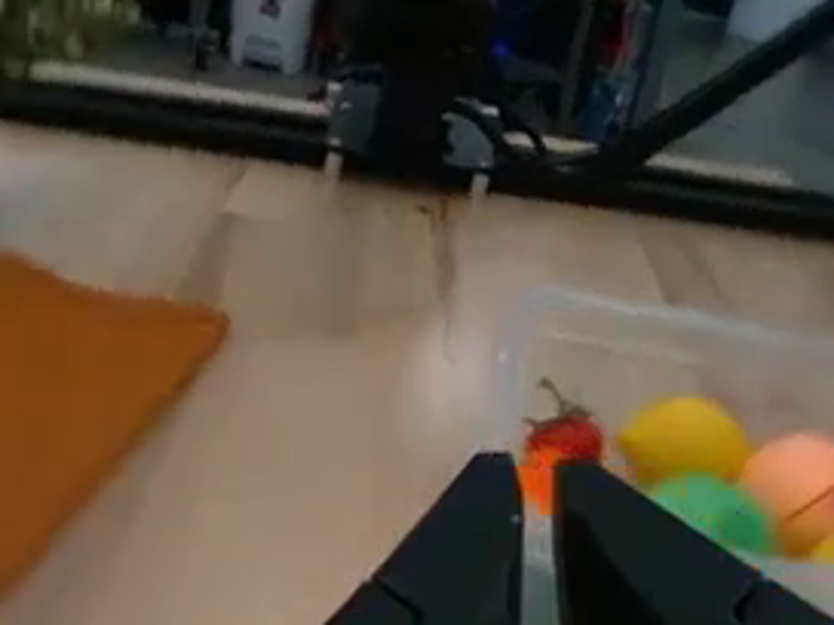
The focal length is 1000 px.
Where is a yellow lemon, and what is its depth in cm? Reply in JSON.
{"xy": [682, 436], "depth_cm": 38.3}
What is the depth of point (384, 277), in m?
0.575
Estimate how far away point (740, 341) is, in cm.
40.5
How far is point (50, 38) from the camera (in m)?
0.498
